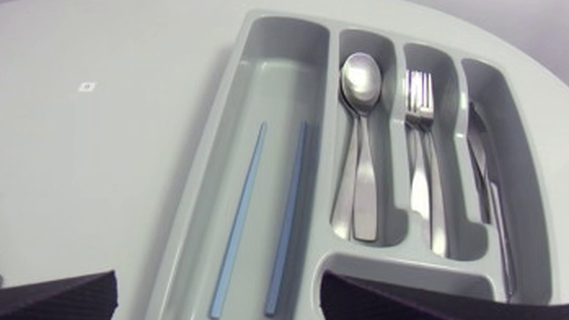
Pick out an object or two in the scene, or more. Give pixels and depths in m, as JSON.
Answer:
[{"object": "spoon", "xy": [359, 111], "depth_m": 0.349}, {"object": "fork", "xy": [419, 139], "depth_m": 0.332}, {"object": "knife", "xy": [491, 190], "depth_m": 0.308}]

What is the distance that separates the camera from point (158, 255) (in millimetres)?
249

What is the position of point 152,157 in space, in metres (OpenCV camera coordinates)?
(-0.112, -0.003, 0.302)

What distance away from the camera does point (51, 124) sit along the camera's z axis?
318mm

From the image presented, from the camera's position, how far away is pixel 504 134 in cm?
32.7

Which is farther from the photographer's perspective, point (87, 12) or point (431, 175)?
point (87, 12)

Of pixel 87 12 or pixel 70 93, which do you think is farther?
pixel 87 12

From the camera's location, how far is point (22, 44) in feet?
1.339

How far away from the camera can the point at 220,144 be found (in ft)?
0.892

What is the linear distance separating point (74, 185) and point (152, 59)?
0.177 meters

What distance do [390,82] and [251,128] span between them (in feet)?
0.455

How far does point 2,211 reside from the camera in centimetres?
25.2

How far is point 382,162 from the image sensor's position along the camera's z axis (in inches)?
12.27

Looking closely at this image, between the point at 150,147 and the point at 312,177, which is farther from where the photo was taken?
the point at 150,147

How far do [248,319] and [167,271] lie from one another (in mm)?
66

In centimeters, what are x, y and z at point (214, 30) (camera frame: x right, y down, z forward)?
(-8.1, -16.0, 43.1)

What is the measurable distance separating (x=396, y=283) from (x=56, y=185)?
0.282m

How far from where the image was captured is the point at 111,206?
269 mm
